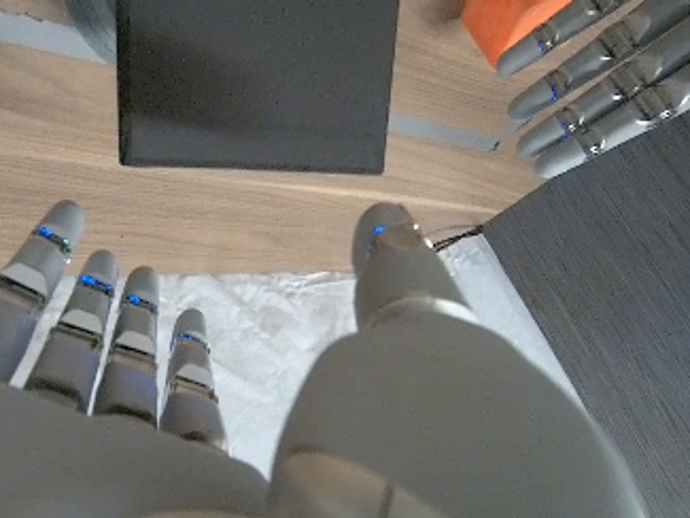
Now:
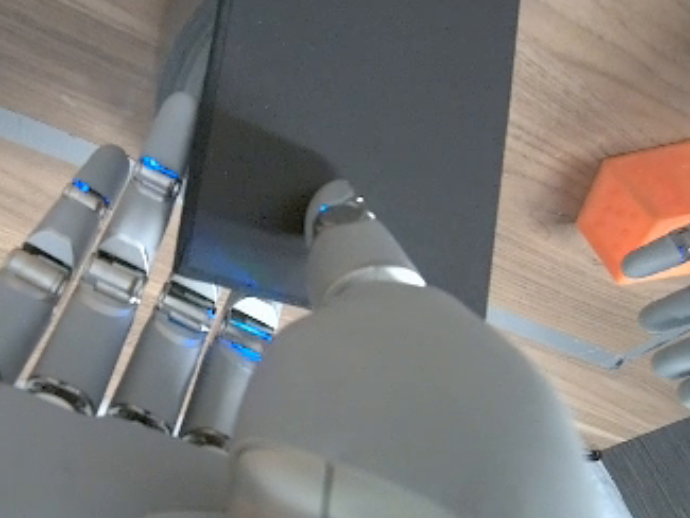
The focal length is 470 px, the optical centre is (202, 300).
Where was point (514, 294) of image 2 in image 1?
[411, 98]
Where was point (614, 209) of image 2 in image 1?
out of view
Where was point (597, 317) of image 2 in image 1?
[478, 106]
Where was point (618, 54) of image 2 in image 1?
out of view
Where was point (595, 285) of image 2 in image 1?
[476, 76]
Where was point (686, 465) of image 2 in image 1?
[545, 223]
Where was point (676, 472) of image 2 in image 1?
[537, 230]
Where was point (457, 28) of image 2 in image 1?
out of view
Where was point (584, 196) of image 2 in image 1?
out of view
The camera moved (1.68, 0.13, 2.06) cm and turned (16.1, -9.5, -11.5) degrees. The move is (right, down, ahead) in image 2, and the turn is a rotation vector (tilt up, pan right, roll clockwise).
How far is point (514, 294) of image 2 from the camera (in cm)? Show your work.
Match in image 1: (411, 98)
Lens distortion: small, but non-square pixels can throw off triangulation
Estimated depth: about 39.2 cm
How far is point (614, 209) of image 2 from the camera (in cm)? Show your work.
Match in image 1: out of view, so can't triangulate
Estimated depth: about 29.3 cm
